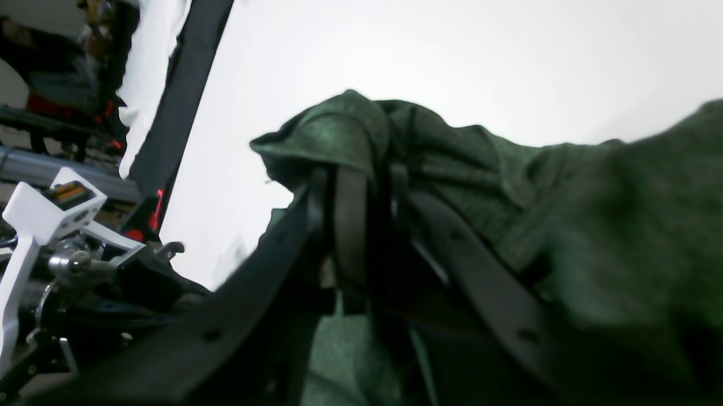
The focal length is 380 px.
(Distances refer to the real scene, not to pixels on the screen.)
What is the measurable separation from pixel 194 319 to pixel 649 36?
0.171 metres

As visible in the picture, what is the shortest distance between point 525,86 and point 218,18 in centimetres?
48.4

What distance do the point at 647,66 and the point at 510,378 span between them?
13.8cm

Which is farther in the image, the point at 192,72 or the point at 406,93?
the point at 192,72

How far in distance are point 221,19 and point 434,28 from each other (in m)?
0.396

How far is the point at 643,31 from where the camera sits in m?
0.134

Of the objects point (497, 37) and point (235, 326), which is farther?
point (497, 37)

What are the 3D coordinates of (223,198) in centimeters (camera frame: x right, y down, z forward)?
(-14.1, -0.5, 40.3)

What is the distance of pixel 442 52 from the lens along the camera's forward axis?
21.1cm

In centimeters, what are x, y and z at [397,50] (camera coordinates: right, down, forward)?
(2.3, -9.7, 24.0)

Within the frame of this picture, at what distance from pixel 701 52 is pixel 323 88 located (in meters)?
0.232

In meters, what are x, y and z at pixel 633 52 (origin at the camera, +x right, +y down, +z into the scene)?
(0.103, -0.058, 0.136)

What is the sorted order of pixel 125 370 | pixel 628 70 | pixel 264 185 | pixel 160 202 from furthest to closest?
pixel 160 202
pixel 264 185
pixel 628 70
pixel 125 370

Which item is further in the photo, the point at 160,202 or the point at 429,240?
the point at 160,202

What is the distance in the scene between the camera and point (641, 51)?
0.134 meters

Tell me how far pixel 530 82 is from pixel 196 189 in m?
0.405

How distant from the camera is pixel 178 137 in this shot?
1.848 feet

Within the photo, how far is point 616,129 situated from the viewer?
0.136 meters

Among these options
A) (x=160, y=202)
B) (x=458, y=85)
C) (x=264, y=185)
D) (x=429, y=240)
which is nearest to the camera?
(x=429, y=240)

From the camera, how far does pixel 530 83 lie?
16.6 centimetres

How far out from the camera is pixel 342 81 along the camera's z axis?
279 millimetres

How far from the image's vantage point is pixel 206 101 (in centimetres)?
49.7

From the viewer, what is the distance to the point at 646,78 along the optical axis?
5.15 inches
